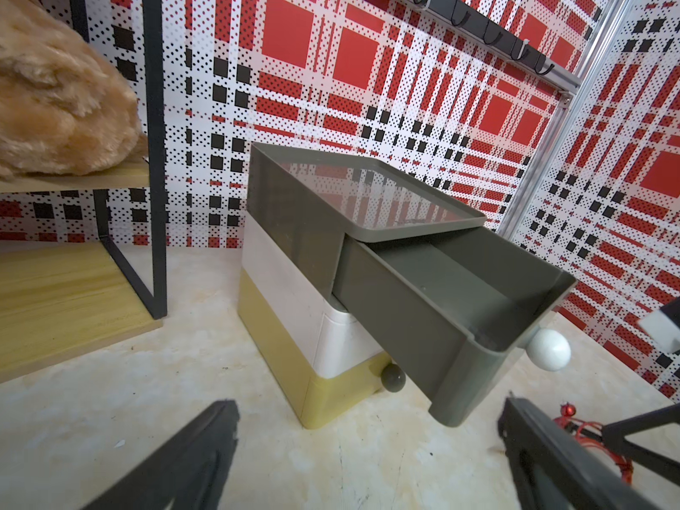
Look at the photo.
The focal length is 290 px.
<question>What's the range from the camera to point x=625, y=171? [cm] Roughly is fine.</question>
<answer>Roughly 57 cm from the viewpoint.</answer>
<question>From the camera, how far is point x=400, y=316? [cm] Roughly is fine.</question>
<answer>Maybe 18 cm.</answer>
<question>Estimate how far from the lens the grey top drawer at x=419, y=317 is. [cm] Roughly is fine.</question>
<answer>Depth: 17 cm.</answer>
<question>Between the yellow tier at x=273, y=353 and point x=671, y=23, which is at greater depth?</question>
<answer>Point x=671, y=23 is further away.</answer>
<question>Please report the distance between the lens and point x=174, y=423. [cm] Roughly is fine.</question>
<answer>Roughly 28 cm.</answer>
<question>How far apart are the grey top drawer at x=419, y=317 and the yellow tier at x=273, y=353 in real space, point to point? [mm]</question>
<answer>Close to 214 mm.</answer>
